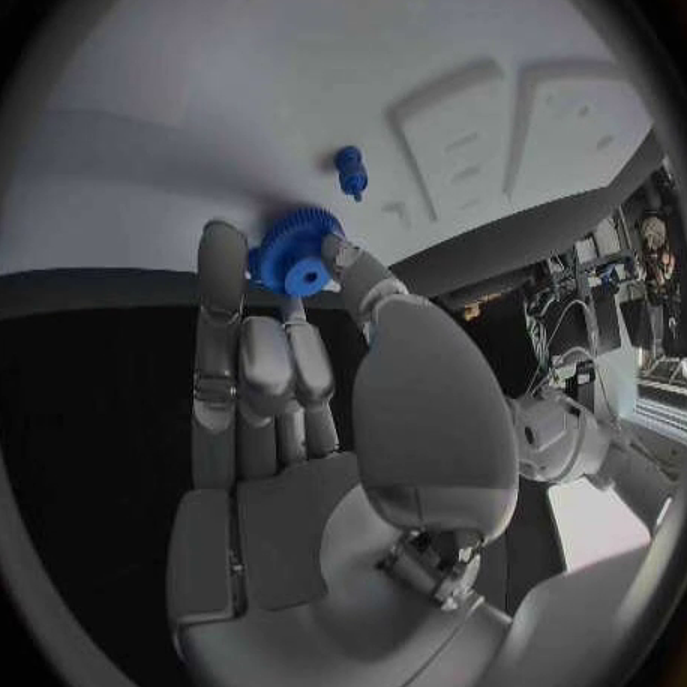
the blue gear at <294, 252> depth from viewpoint ... 115 mm
depth to the surface at <290, 152> ... 72 mm
the surface at <507, 210> camera depth ... 143 mm
the surface at <408, 240> camera range ... 186 mm
which nearer the surface at <297, 266> vs the surface at <501, 267> ... the surface at <297, 266>
sensor-to-surface at <500, 204> distance ... 132 mm
distance camera to the surface at <311, 258> ... 115 mm
